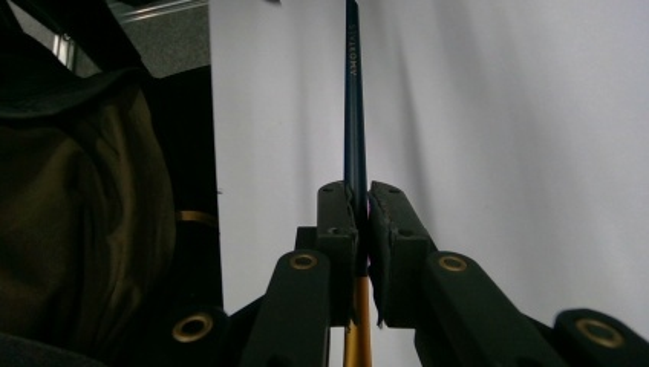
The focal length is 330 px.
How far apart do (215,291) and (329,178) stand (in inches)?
6.56

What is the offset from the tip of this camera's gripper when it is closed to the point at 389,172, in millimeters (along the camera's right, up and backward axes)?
(30, 13, -88)

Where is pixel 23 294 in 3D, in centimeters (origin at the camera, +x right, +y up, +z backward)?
(-19.6, -7.2, -21.5)

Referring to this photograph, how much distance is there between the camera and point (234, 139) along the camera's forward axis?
0.222m

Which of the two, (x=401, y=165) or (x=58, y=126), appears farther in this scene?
(x=58, y=126)

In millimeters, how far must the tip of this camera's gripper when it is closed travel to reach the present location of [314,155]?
103

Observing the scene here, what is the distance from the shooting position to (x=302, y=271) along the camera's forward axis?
0.064 m

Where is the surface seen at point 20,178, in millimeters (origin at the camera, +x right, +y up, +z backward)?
(-224, 4, -244)

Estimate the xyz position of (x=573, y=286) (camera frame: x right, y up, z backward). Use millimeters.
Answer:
(126, -52, -167)

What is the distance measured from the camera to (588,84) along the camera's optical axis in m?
0.196

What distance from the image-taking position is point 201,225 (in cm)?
31.4

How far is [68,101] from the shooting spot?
11.51 inches

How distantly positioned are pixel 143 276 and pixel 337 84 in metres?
0.218

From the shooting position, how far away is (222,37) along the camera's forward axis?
0.812 ft

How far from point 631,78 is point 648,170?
5.7cm

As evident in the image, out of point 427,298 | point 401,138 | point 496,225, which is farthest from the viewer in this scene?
point 401,138

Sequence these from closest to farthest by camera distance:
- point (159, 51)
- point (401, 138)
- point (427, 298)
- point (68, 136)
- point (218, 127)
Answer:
point (427, 298), point (401, 138), point (218, 127), point (68, 136), point (159, 51)

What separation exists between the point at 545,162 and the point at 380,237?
0.157 meters

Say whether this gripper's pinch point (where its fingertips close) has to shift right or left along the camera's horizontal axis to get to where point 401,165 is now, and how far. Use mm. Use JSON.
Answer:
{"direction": "right", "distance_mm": 38}

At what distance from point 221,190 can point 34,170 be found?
161 mm

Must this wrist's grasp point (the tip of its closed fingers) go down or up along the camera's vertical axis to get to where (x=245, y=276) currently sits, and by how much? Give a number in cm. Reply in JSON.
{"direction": "down", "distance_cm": 4.8}

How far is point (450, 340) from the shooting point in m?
0.055

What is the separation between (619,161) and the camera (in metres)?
0.181

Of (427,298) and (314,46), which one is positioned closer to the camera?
(427,298)

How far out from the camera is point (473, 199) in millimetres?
188

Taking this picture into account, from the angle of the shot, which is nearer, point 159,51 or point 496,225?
point 496,225

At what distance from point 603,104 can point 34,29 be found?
1604 mm
